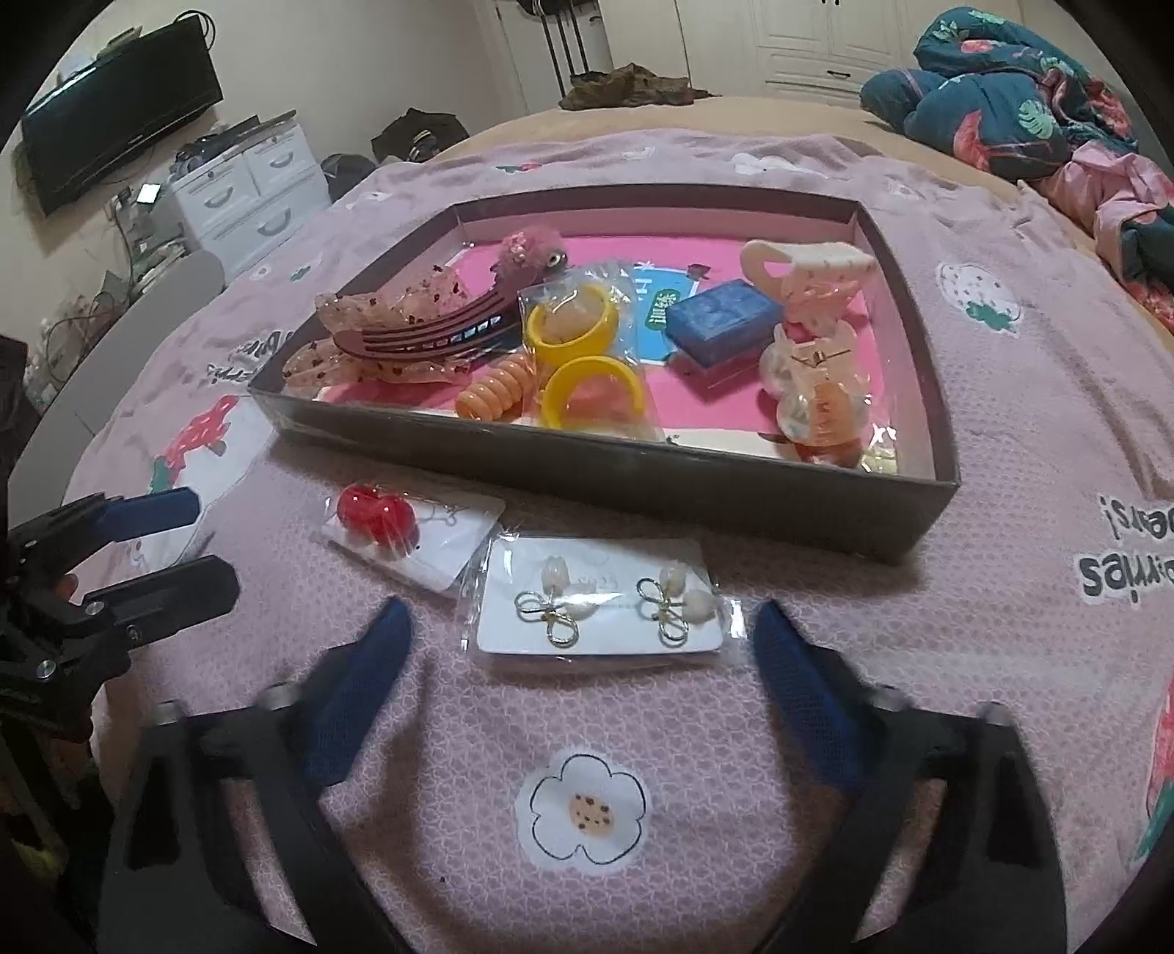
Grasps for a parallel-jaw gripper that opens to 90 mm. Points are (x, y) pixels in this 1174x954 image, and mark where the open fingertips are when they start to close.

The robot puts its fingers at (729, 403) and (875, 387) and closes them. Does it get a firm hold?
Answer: Yes

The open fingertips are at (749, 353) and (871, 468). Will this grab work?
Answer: No

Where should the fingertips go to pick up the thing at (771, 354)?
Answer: [[737, 404], [874, 398]]

